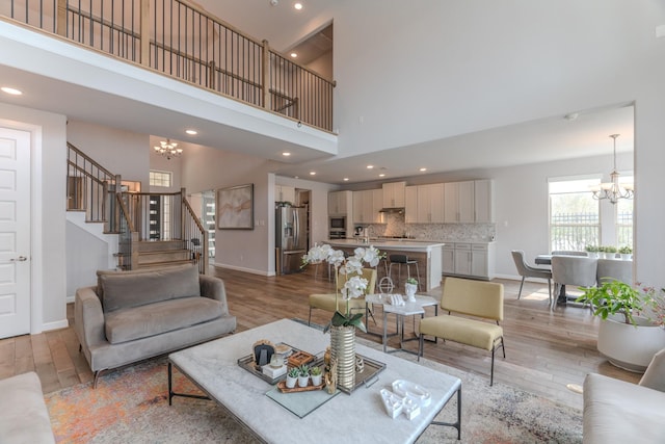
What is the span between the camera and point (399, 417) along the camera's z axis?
1382 millimetres

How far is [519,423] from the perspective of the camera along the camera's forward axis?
6.33 feet

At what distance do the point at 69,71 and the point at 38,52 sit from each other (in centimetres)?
22

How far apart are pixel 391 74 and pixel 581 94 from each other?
2633mm

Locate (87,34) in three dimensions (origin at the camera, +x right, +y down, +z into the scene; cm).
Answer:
(-518, -396, 622)

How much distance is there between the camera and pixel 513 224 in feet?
22.1

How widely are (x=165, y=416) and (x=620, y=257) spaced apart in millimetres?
5955

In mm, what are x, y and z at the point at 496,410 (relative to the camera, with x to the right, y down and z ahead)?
(1151, 1322, 2066)

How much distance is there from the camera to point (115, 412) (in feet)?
6.77

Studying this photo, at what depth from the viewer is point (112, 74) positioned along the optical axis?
300cm

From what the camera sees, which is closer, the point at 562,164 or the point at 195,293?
the point at 195,293

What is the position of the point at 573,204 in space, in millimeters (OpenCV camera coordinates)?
(4978, -366, 6082)

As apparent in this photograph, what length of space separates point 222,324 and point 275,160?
4102mm

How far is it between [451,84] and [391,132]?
1.10 metres

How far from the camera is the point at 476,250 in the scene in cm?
669

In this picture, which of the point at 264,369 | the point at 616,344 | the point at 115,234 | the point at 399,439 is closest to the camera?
the point at 399,439

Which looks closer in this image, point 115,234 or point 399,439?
point 399,439

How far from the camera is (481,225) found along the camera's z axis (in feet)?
23.8

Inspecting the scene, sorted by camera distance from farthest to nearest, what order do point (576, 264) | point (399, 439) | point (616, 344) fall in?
point (576, 264)
point (616, 344)
point (399, 439)

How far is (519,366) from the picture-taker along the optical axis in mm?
2717

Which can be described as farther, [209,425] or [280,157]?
[280,157]

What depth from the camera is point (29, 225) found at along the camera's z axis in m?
3.50

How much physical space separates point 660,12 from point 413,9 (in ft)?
9.61
